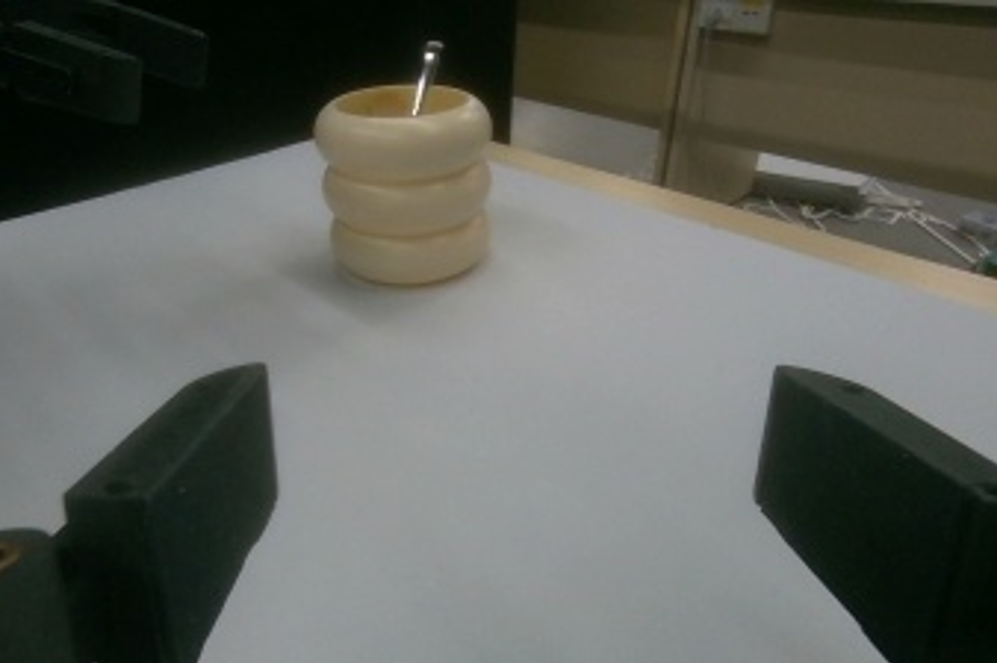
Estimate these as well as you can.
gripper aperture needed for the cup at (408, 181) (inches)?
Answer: 4 in
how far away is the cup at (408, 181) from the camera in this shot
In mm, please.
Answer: 352 mm
